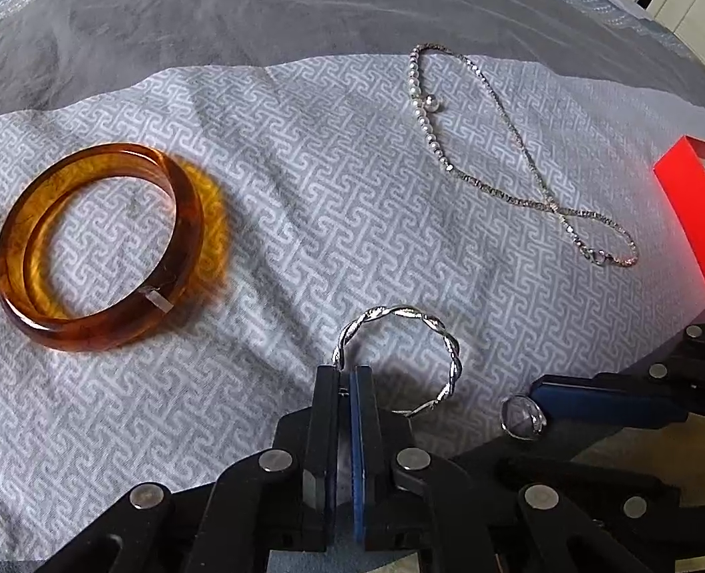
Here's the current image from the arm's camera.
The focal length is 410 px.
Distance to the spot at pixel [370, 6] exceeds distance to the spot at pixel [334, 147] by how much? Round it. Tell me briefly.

by 6 cm

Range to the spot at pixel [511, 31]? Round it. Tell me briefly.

It's about 24 cm away.

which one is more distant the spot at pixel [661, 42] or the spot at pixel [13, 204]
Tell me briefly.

The farther one is the spot at pixel [661, 42].

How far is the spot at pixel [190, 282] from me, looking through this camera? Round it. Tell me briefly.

12 cm or so.

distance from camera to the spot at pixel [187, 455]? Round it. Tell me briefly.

About 10 cm from the camera.

